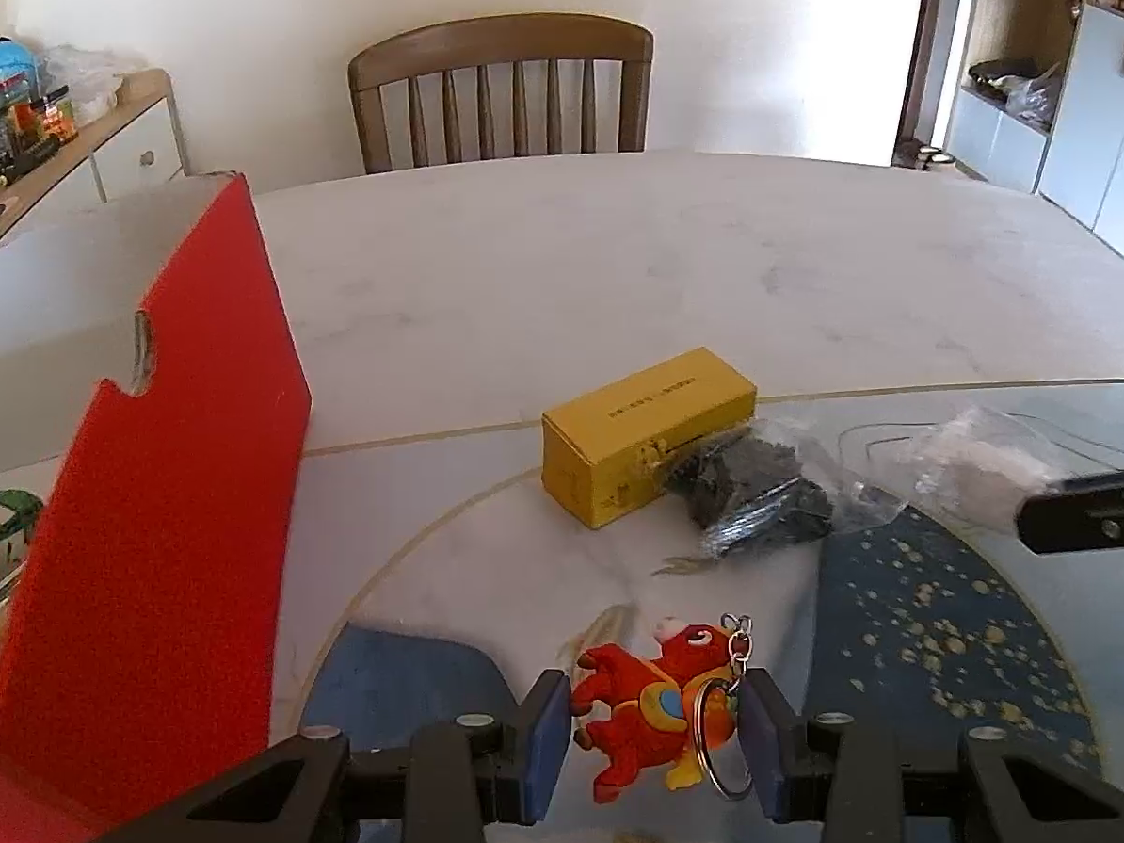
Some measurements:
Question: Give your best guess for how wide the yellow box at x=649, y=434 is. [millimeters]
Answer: To grasp the yellow box at x=649, y=434, the gripper must open about 37 mm.

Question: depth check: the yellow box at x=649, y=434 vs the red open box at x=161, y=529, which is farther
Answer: Checking the yellow box at x=649, y=434 against the red open box at x=161, y=529, the farther from the camera turns out to be the yellow box.

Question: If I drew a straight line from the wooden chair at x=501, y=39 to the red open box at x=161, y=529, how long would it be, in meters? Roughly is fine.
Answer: Measured in 3D, the distance from the wooden chair at x=501, y=39 to the red open box at x=161, y=529 is 1.02 m.

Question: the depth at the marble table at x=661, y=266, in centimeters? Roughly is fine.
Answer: In this image, the depth of the marble table at x=661, y=266 is roughly 36 cm.

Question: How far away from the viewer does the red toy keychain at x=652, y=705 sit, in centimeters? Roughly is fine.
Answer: The distance from the camera to the red toy keychain at x=652, y=705 is 15 cm.

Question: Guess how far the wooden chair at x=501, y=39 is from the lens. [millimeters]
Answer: The wooden chair at x=501, y=39 lies at roughly 857 mm from the camera.

